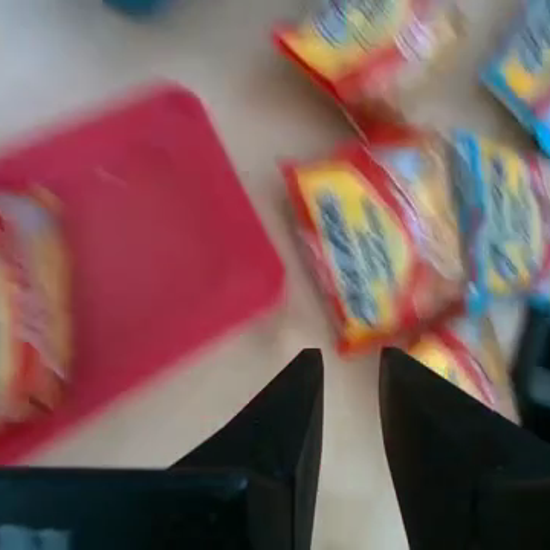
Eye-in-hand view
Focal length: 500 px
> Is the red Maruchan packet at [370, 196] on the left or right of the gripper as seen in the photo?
right
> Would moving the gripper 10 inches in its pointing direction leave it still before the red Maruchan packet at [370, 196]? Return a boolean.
false
